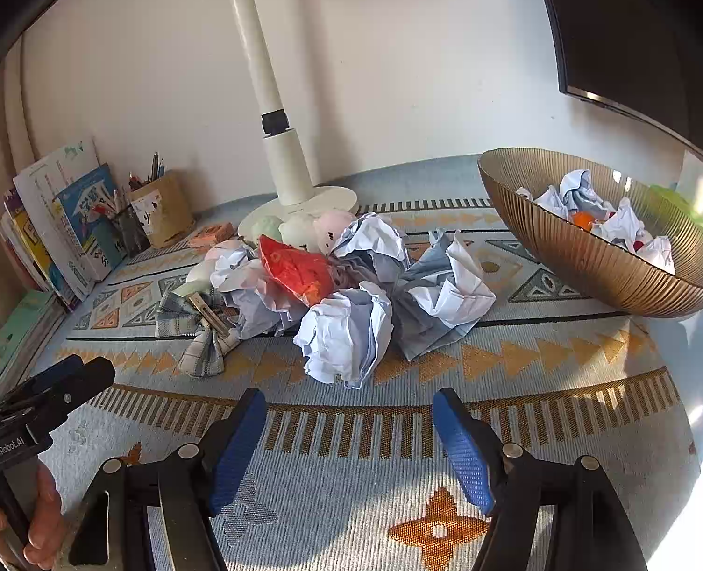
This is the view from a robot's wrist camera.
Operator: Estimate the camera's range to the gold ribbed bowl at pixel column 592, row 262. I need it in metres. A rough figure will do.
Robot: Its depth is about 0.12 metres.
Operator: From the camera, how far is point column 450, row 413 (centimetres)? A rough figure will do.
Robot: Somewhere near 9 centimetres.
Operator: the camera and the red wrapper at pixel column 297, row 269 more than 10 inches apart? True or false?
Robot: False
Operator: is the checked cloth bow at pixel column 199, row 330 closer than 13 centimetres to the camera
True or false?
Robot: False
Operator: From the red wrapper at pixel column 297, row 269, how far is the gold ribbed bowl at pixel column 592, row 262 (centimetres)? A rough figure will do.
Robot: 17 centimetres or so.
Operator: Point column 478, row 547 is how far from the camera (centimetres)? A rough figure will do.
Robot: Maybe 8 centimetres.
